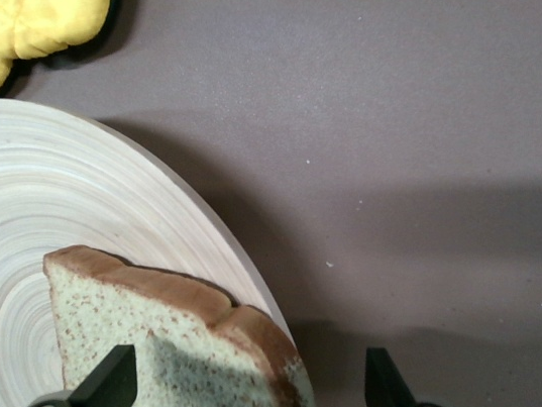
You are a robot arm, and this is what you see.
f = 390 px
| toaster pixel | Not in the image |
